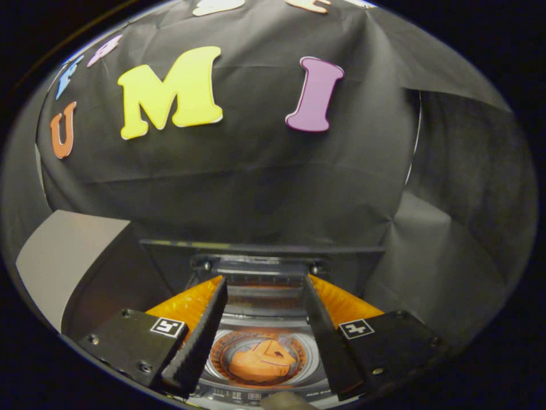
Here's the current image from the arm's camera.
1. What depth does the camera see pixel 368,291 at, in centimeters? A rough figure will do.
It's about 66 centimeters away.
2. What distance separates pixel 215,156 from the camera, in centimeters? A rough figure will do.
54 centimeters.
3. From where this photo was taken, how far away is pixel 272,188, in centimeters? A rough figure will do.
It's 64 centimeters away.
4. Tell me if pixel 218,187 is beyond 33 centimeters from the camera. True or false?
True.
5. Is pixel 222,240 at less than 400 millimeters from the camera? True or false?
False.
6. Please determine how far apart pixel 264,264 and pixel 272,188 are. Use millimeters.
Looks like 446 millimeters.
